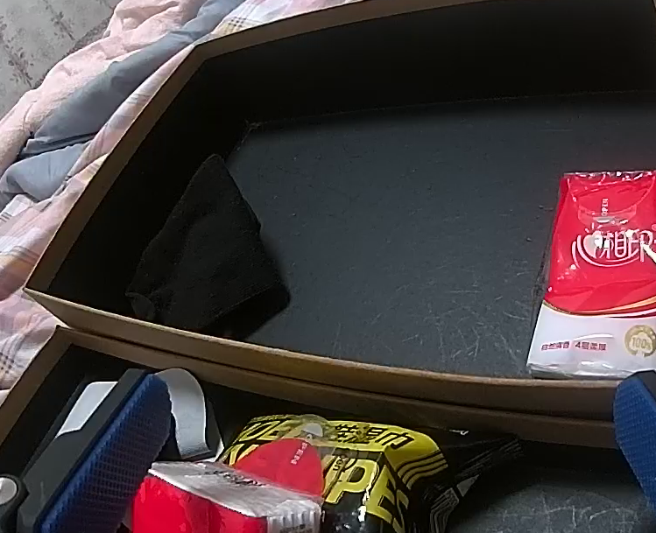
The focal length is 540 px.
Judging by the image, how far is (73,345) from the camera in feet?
0.995

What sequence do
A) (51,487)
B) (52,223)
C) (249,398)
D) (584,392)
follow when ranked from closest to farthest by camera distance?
(51,487) < (584,392) < (249,398) < (52,223)

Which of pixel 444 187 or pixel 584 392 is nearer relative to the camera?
pixel 584 392

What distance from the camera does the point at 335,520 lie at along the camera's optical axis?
0.137m

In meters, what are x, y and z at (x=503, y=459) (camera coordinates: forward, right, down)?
(0.161, 0.055, 0.063)

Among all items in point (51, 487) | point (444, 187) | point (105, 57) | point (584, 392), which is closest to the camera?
point (51, 487)

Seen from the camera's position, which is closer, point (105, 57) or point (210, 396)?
point (210, 396)

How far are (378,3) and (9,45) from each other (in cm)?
159.9

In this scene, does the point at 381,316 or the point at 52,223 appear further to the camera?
the point at 52,223

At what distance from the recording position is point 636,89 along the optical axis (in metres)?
0.264

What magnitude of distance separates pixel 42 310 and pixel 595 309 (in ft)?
1.077

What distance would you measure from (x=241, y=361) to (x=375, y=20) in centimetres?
22.5

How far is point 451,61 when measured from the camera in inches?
12.19

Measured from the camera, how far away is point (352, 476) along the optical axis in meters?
0.144

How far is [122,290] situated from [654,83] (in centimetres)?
35.2

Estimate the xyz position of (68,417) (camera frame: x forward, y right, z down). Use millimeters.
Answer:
(273, -147, 86)

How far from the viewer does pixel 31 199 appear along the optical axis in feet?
1.636

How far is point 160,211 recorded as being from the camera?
1.206 feet

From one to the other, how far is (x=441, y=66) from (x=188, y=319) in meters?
0.214

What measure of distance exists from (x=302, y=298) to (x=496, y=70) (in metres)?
0.177

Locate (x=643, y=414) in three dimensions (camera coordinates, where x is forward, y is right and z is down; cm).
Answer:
(8.8, 5.9, 2.9)

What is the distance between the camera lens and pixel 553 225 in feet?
0.807

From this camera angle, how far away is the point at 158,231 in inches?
13.13
